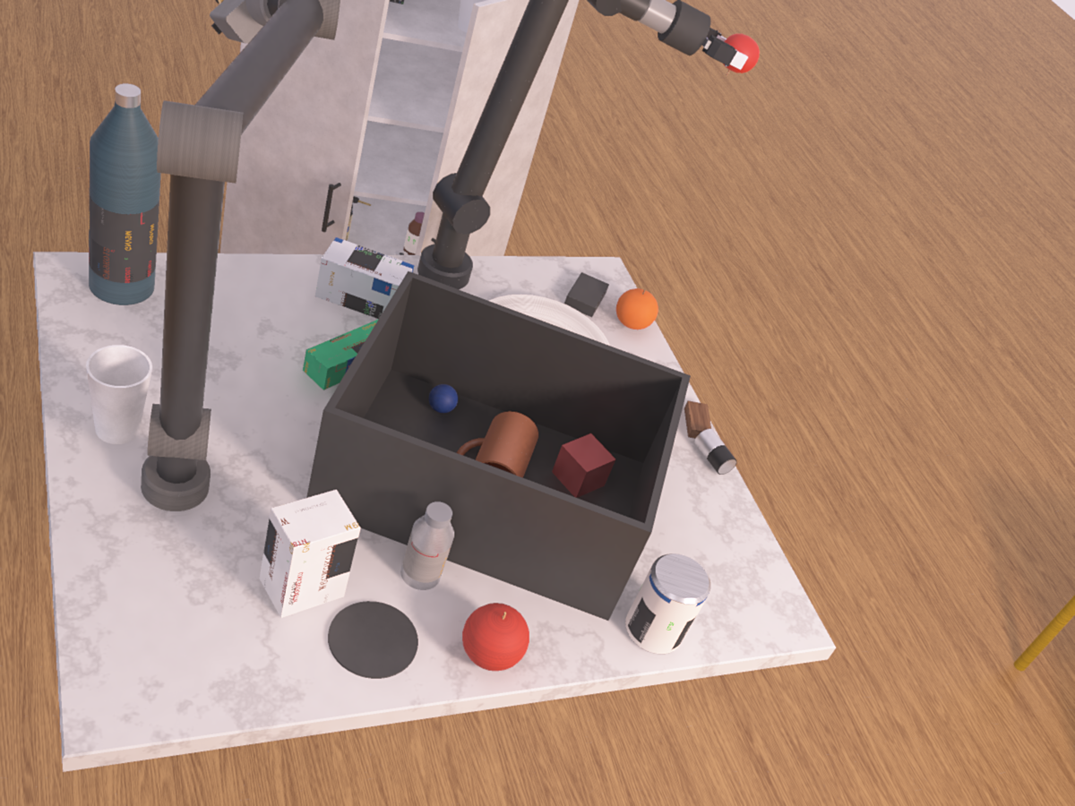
[INFO] the ball seen at [442, 398] depth (from camera): 1.6 meters
[INFO] the can seen at [667, 604] depth value: 1.4 meters
[INFO] distance camera to the box seen at [359, 278]: 1.7 meters
[INFO] proximity winner pixel [147, 98] vs the block seen at [696, 418]: The block seen at [696, 418]
